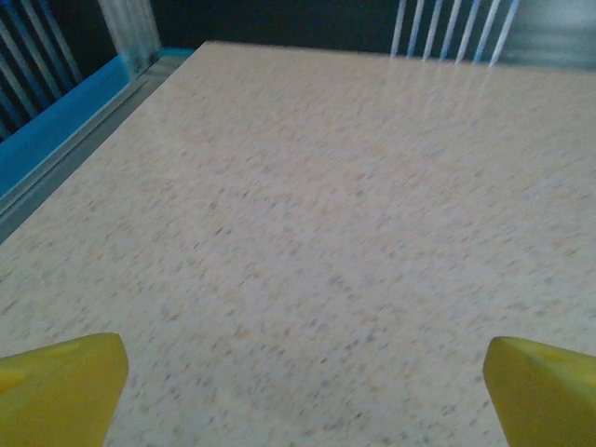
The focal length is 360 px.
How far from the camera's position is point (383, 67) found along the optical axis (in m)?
0.402

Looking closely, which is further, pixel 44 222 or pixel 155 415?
pixel 44 222

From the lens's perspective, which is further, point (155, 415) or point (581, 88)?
point (581, 88)

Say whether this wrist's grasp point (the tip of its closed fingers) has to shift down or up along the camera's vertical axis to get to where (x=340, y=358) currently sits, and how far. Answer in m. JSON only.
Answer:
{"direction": "down", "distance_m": 0.033}

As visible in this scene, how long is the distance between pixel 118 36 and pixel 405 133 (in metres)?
0.369

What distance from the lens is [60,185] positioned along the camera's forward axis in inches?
10.62

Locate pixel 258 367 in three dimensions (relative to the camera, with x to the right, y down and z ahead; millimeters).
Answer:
(-19, 70, 176)

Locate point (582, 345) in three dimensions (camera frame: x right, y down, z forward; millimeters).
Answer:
(143, 62, 181)

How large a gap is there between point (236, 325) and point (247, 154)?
15.1cm

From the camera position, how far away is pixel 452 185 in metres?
0.265

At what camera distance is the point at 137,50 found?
45.6 centimetres

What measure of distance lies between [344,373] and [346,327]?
24 mm

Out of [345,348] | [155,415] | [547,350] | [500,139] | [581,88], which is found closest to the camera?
[547,350]

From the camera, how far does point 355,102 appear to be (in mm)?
348

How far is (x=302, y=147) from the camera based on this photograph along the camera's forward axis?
30.0 cm

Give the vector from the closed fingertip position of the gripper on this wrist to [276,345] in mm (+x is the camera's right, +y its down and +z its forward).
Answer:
(-12, 28, 90)

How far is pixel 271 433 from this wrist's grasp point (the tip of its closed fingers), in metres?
0.086

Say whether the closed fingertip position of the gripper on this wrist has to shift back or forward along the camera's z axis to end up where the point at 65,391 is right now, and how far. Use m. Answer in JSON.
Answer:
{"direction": "back", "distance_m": 0.020}

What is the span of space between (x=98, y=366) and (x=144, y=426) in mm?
96

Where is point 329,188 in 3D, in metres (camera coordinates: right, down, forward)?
(0.023, -0.025, 0.264)

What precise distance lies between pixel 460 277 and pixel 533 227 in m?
0.071

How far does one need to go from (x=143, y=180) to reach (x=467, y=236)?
23.2cm

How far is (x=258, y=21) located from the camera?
0.429 metres

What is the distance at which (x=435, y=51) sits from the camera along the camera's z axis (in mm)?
409

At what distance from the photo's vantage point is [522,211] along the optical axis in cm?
24.6

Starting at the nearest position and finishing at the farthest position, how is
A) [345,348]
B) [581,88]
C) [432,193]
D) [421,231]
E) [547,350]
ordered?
[547,350], [345,348], [421,231], [432,193], [581,88]

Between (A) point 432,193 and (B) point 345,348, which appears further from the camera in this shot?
(A) point 432,193
